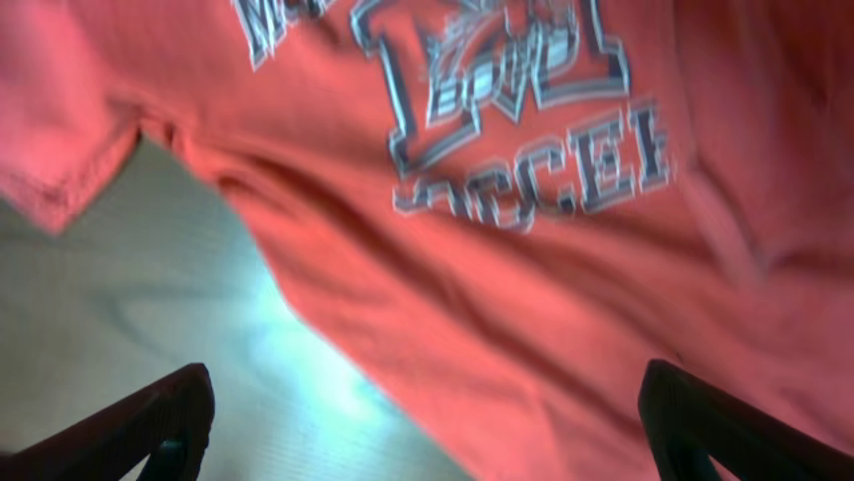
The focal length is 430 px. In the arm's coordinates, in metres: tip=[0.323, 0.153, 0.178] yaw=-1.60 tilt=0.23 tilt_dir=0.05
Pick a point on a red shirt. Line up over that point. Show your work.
Red shirt: at (535, 181)
Where the gripper would land: (429, 233)
Error right in the picture ≈ 0.066 m
Error up in the picture ≈ 0.035 m
Picture right, in the arm's axes = (cos(yaw), sin(yaw)) = (cos(-1.60), sin(-1.60)) = (-0.029, -1.000)
Picture up, in the arm's axes = (-sin(yaw), cos(yaw)) = (1.000, -0.029)
Move = error right × picture right + error up × picture up = 0.066 × (-0.029, -1.000) + 0.035 × (1.000, -0.029) = (0.033, -0.067) m
Target = tip + move = (0.323, 0.153) + (0.033, -0.067) = (0.356, 0.086) m
Length of the move = √(0.033² + (-0.067)²) = 0.075 m
Lined up before moving (within 0.02 m)? 0.075 ≥ 0.02, so no
